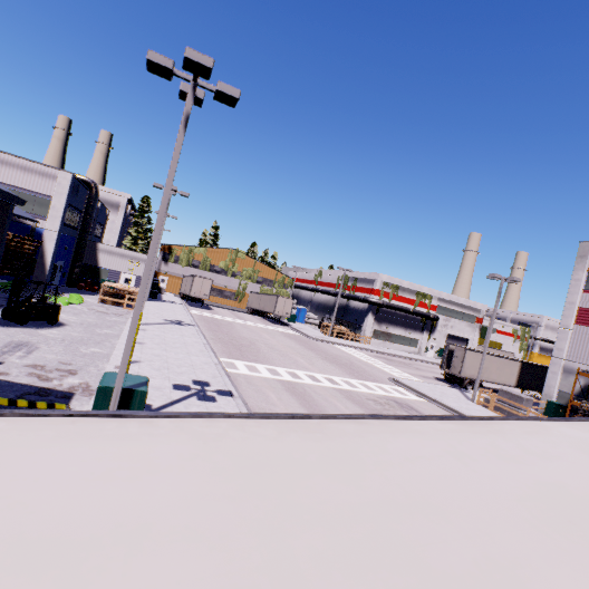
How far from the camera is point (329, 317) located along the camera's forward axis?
66.2m

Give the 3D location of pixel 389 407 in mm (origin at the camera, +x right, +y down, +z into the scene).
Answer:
(5501, 6599, 20721)

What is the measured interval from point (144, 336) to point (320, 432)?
71.0 ft

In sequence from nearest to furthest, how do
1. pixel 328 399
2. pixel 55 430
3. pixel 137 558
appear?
pixel 137 558 < pixel 55 430 < pixel 328 399

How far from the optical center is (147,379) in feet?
36.8

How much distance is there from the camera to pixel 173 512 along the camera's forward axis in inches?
59.0

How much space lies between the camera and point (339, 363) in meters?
32.0

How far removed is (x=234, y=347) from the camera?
27.0 m

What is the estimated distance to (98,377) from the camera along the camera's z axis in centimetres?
1367

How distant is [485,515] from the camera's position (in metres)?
1.85

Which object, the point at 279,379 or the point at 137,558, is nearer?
the point at 137,558

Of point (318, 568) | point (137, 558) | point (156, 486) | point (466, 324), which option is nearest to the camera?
point (137, 558)

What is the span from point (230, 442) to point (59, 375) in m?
13.6

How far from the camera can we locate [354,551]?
1.45m

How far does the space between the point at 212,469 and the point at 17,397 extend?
11.8 meters

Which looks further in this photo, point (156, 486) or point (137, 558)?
point (156, 486)

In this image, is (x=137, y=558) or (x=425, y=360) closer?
(x=137, y=558)

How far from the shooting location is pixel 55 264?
31.2 metres

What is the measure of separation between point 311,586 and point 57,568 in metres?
0.84

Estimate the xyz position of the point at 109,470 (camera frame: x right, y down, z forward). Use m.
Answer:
(-0.89, 0.85, 1.71)

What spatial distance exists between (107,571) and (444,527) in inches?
56.7

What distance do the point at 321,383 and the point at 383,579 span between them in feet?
71.4

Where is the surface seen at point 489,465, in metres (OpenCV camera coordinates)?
(1.33, 1.18, 2.46)
